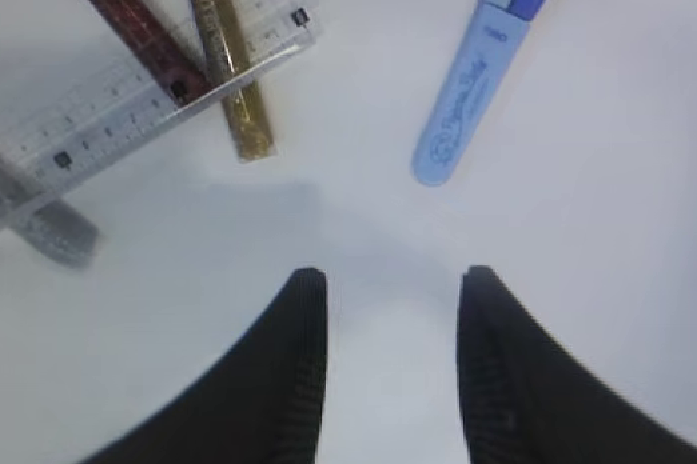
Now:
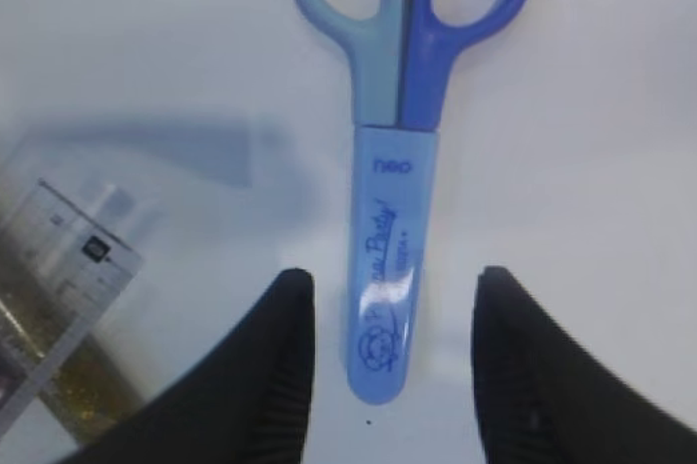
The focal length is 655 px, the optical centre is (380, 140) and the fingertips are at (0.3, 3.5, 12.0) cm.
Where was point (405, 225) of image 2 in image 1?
[489, 75]
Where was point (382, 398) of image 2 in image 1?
[432, 181]
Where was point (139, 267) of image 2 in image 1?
[320, 38]
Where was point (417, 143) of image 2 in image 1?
[516, 25]
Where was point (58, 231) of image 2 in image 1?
out of view
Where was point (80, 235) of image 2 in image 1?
[294, 4]
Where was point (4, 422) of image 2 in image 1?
[197, 108]
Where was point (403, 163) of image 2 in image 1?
[503, 34]
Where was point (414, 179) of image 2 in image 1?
[505, 48]
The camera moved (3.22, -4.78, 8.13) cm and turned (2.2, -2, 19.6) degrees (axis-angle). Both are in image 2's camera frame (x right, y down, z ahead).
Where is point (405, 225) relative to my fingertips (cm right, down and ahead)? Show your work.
Same point in image 1: (489, 75)
Lens distortion: small
Corrected for the turn = (489, 75) rotated by (-2.2, 2, -19.6) degrees = (488, 63)
Parallax in y = 63 - 225 = -162 px
Pixels from centre = 63 - 140 = -77 px
Depth = (focal length · move down - pixels from centre · move ahead) / parallax = (655 · (-4.78) - (-77) · 8.13) / (-162) = (-3130.9 - (-626.01)) / (-162) = -2504.89 / (-162) = 15.5 cm
Right of the camera = (x - centre x) · depth / focal length = (405 - 380) · 15.5 / 655 = 0.6 cm
Down from the camera = (y - centre y) · depth / focal length = (225 - 140) · 15.5 / 655 = 2.0 cm
From the fingertips = (right, down, depth) - fingertips = (0.6, 2.0, 15.5) - (0.3, 3.5, 12.0) = (0.3, -1.5, 3.5) cm
Between the fingers? no
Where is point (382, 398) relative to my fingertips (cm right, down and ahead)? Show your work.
Same point in image 1: (432, 181)
Lens distortion: small
Corrected for the turn = (432, 181) rotated by (-2.2, 2, -19.6) degrees = (470, 182)
Parallax in y = 182 - 398 = -216 px
Pixels from centre = 182 - 140 = 42 px
Depth = (focal length · move down - pixels from centre · move ahead) / parallax = (655 · (-4.78) - 42 · 8.13) / (-216) = (-3130.9 - 341.46) / (-216) = -3472.36 / (-216) = 16.1 cm
Right of the camera = (x - centre x) · depth / focal length = (382 - 380) · 16.1 / 655 = 0.0 cm
Down from the camera = (y - centre y) · depth / focal length = (398 - 140) · 16.1 / 655 = 6.3 cm
From the fingertips = (right, down, depth) - fingertips = (0.0, 6.3, 16.1) - (0.3, 3.5, 12.0) = (-0.3, 2.8, 4.1) cm
Between the fingers? no
